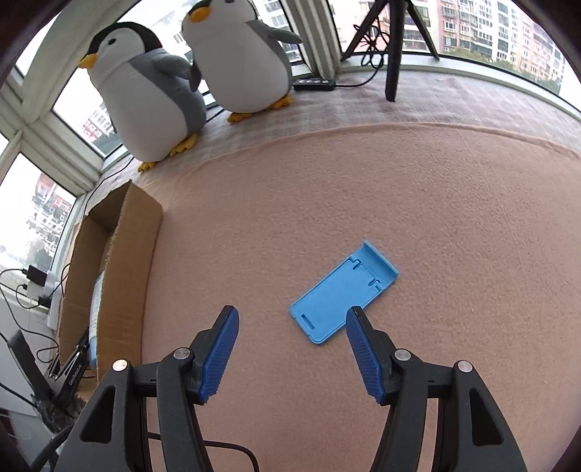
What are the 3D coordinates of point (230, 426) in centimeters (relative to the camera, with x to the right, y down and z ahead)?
(-5.1, 14.5, 14.0)

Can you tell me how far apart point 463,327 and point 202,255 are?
0.237m

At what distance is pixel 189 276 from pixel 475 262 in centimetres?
25.8

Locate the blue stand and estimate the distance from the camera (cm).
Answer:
(343, 292), 15.4 cm

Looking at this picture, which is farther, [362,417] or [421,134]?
[421,134]

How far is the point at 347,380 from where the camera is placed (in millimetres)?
134

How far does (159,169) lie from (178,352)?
361 millimetres

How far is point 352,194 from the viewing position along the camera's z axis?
0.188 m

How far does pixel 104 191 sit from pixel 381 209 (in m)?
0.622

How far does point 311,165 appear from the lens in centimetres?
21.4

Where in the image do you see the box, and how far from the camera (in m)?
(109, 276), 0.165 m

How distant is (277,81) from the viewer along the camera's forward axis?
24.2 cm

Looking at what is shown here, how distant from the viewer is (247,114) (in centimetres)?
29.0

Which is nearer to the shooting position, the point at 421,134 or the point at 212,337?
the point at 212,337

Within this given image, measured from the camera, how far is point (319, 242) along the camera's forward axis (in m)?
0.179

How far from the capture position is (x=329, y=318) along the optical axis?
150mm

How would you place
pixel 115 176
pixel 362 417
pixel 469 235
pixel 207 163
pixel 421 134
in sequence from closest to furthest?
pixel 362 417
pixel 469 235
pixel 421 134
pixel 207 163
pixel 115 176

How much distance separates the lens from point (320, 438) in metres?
0.120

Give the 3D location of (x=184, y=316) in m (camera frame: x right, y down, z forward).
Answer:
(-0.103, 0.061, 0.192)
